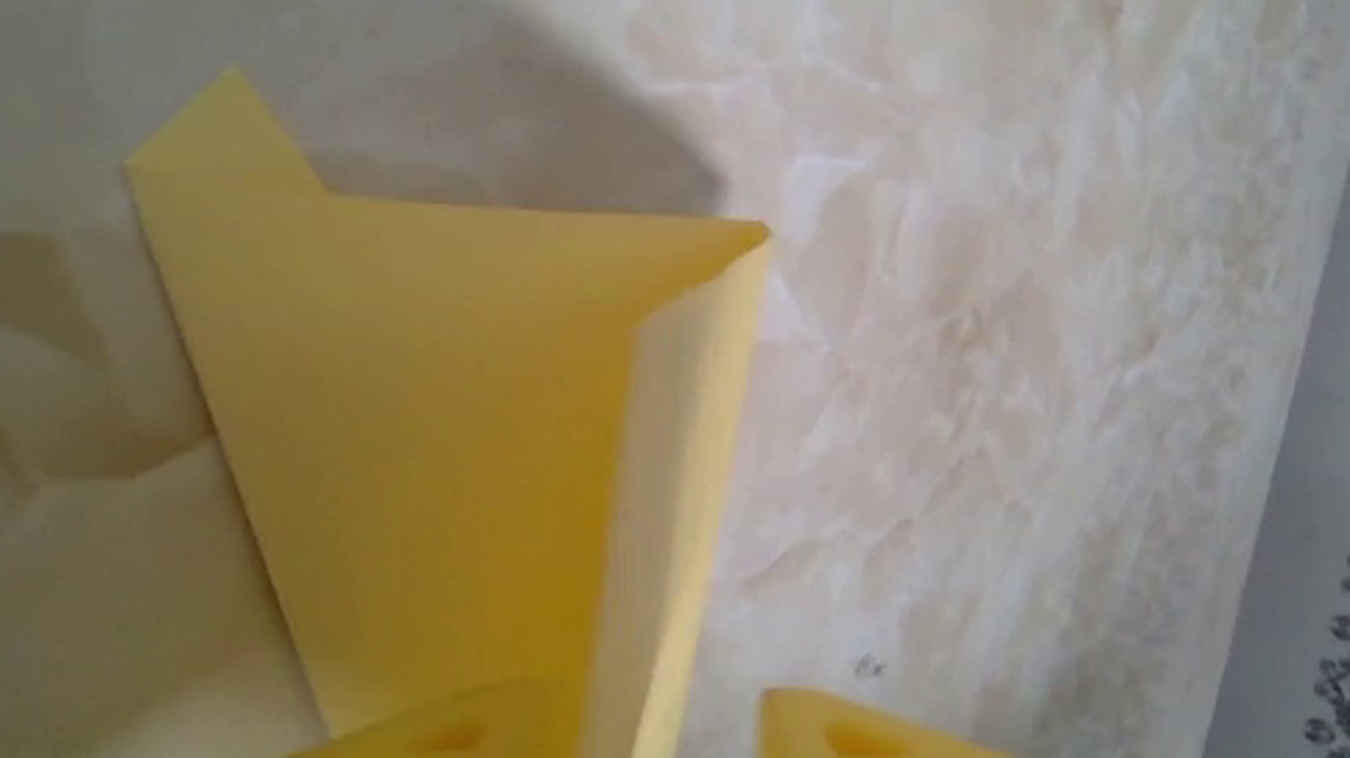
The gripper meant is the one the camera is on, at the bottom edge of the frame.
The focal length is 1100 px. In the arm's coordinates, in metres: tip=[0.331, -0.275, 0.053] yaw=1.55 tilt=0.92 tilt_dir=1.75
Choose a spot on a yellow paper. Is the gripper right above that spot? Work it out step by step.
Yellow paper: pixel (479, 404)
Where the gripper would land: (433, 624)
Gap right in the image ≈ 0.007 m
Gap up in the image ≈ 0.022 m
Image right, in the arm's axes = (cos(yaw), sin(yaw)) = (cos(1.55), sin(1.55)) = (0.021, 1.000)
Image up, in the arm's axes = (-sin(yaw), cos(yaw)) = (-1.000, 0.021)
Move = gap right × image right + gap up × image up = 0.007 × (0.021, 1.000) + 0.022 × (-1.000, 0.021) = (-0.022, 0.007) m
New position = tip + move = (0.331, -0.275) + (-0.022, 0.007) = (0.309, -0.268) m
Distance to move = √((-0.022)² + 0.007²) = 0.023 m
Lined up (within 0.02 m)? 0.023 ≥ 0.02, so no
